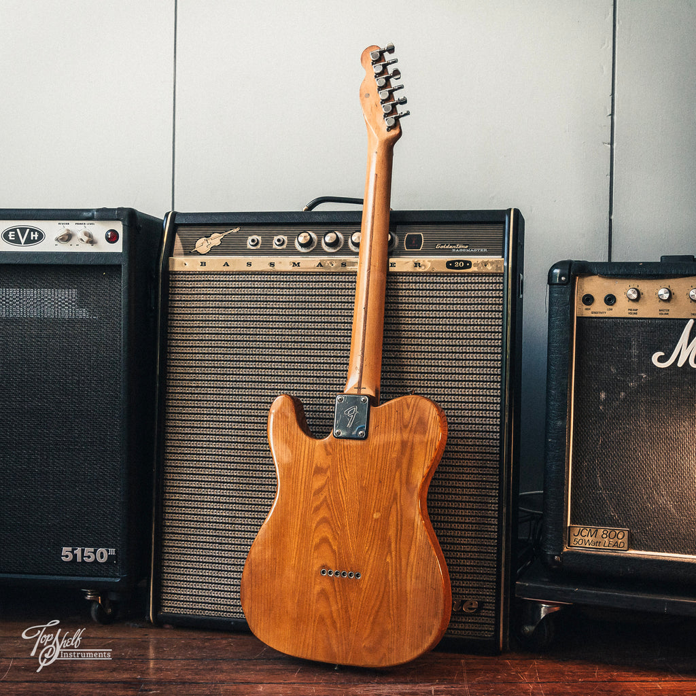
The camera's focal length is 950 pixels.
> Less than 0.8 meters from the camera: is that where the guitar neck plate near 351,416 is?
no
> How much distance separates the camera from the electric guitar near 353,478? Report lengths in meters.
Roughly 1.413 meters from the viewpoint.
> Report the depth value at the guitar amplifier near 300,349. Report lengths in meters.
Approximately 1.565 meters.
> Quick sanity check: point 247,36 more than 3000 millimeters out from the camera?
no
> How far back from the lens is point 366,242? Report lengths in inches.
It's about 59.7 inches away.
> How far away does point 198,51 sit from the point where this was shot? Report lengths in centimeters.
195.7 centimeters or so.
